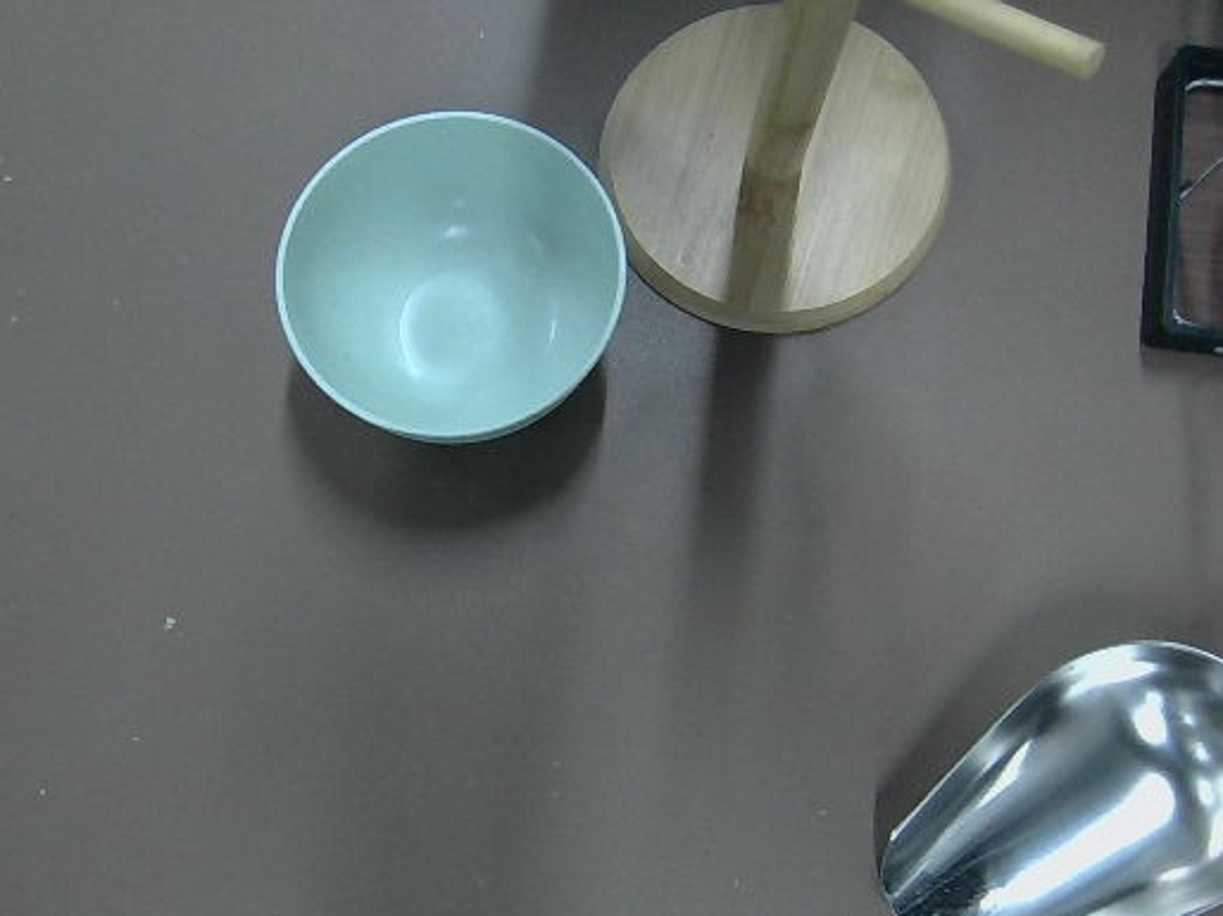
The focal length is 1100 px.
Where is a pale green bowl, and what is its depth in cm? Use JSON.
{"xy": [450, 272], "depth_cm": 46.8}
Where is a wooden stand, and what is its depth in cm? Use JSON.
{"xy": [776, 155], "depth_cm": 44.6}
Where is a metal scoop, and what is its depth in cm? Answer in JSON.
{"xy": [1086, 822], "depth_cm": 40.9}
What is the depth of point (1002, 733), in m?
0.409
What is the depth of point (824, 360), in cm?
46.4
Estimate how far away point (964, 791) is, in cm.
41.3
